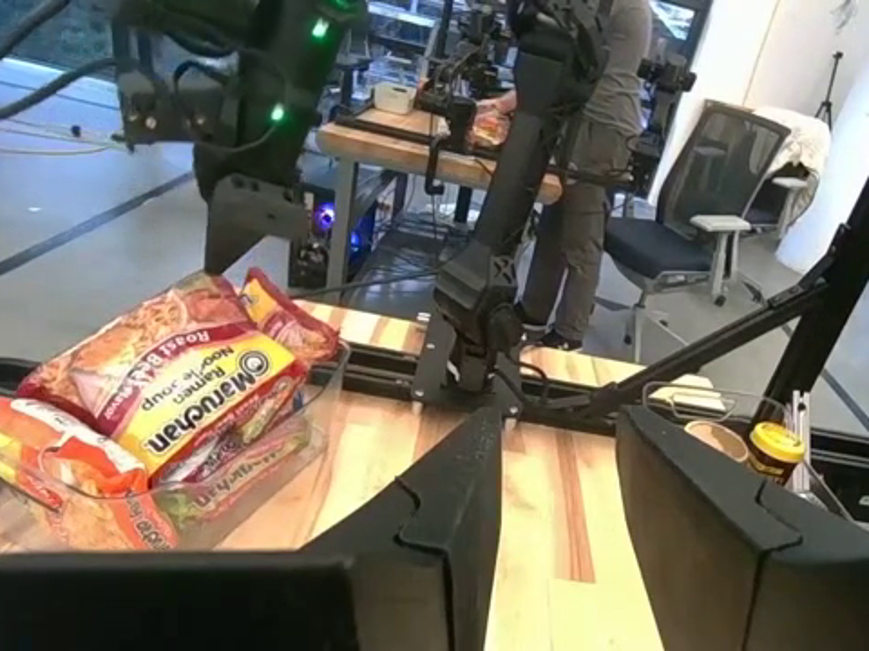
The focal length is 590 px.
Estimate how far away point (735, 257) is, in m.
2.667
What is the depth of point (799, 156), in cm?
315.9
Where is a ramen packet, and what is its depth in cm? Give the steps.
Position in the image: (178, 377)
Opposite edges: (121, 315), (201, 444)
Apparent span = √((201 - 121)² + (444 - 315)²) = 152 px
Actual span ≈ 11.0 cm
Depth = focal length · actual span / apparent span = 590 · 11.0 / 152 = 42.7 cm
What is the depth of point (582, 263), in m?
2.361
